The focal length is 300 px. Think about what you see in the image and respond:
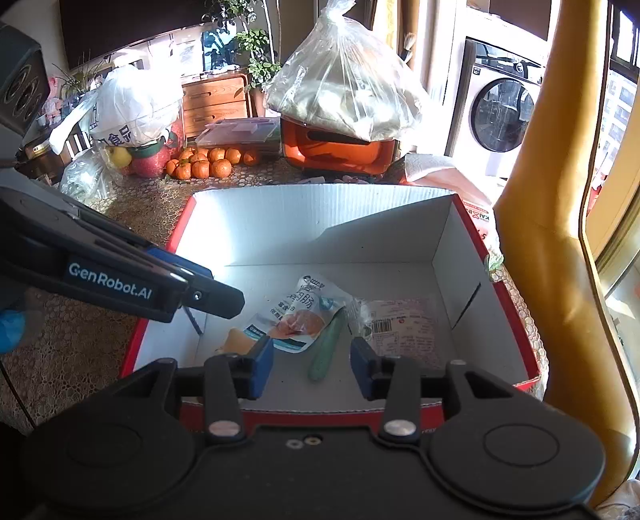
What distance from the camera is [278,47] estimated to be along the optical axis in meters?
1.31

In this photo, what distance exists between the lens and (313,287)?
12.46 inches

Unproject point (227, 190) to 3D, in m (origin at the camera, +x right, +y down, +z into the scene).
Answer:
(-0.087, -0.082, 0.279)

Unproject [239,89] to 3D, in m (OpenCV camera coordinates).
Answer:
(-0.411, -1.002, 1.367)

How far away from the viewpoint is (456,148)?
140.7 centimetres

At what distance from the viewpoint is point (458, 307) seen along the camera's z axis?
27.7 centimetres

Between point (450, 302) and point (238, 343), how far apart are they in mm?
219

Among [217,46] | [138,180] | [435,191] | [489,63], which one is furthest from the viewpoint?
[217,46]

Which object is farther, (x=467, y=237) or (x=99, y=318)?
(x=99, y=318)

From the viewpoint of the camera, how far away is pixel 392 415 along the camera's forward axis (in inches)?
2.39

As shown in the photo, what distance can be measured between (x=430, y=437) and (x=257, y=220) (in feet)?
0.93

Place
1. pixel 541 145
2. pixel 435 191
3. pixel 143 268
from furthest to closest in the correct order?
pixel 541 145, pixel 435 191, pixel 143 268

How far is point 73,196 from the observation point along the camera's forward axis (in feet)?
1.51

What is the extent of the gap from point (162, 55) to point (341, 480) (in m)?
2.18

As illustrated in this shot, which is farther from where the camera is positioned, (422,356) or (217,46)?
(217,46)

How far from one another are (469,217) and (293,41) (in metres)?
1.66

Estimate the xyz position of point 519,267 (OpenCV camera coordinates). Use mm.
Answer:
(358, -11, 431)

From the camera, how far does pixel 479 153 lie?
1.42 meters

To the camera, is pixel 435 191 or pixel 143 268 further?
pixel 435 191

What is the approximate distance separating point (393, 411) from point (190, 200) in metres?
0.28

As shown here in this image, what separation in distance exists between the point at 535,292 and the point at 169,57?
7.053 feet

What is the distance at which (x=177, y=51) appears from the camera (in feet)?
4.42

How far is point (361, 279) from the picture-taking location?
338 millimetres
